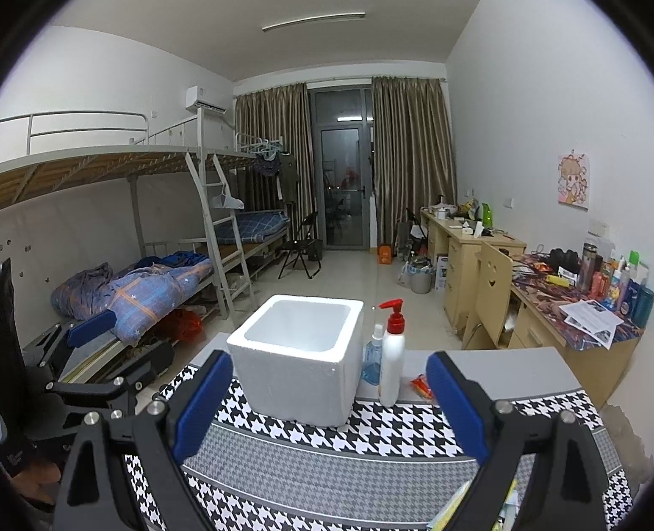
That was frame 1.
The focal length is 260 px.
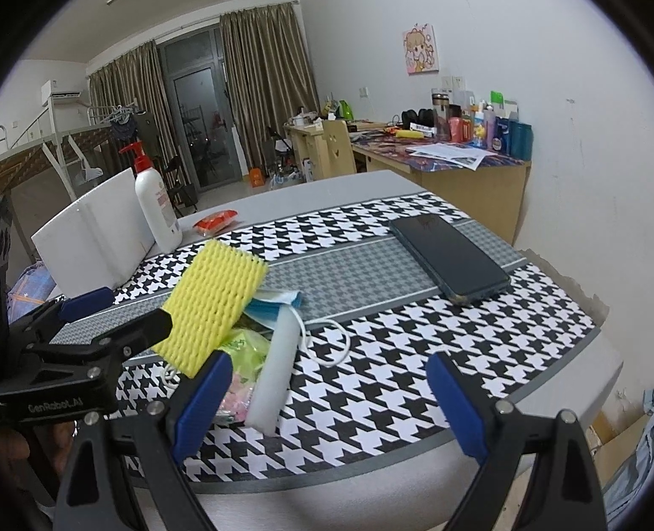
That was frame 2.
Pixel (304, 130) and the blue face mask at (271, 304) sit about 1.98 m from each other.
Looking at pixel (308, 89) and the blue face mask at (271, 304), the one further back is pixel (308, 89).
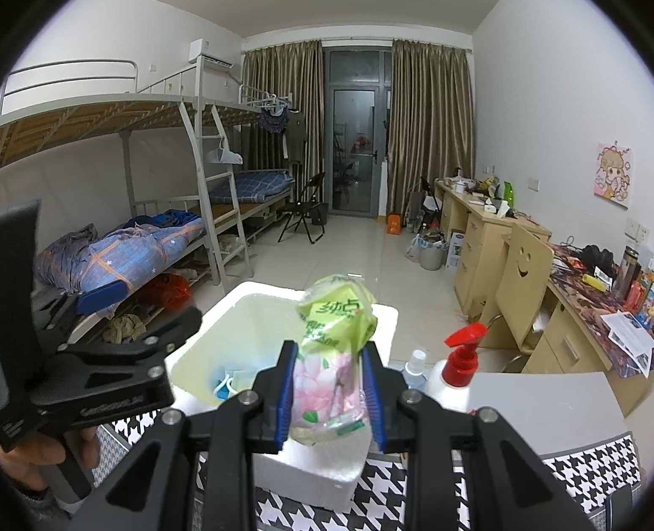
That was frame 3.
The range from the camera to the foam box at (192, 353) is 0.20 m.
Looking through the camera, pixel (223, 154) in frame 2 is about 3.46 m away.
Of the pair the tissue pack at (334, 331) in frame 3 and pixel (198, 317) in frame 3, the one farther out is pixel (198, 317) in frame 3.
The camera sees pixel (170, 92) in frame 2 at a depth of 2.63 m.
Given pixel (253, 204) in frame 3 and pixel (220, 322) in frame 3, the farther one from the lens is pixel (253, 204) in frame 3.
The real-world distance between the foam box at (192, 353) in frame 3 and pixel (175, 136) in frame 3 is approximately 3.05 m.
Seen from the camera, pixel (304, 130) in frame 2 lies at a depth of 1.86 m.
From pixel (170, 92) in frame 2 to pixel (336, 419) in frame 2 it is 4.30 m.
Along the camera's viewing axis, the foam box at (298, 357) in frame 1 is 0.32 m out.
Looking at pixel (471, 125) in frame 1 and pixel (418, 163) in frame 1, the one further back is pixel (418, 163) in frame 1.
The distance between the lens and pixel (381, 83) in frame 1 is 3.09 m.
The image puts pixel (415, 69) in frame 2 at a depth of 1.13 m.
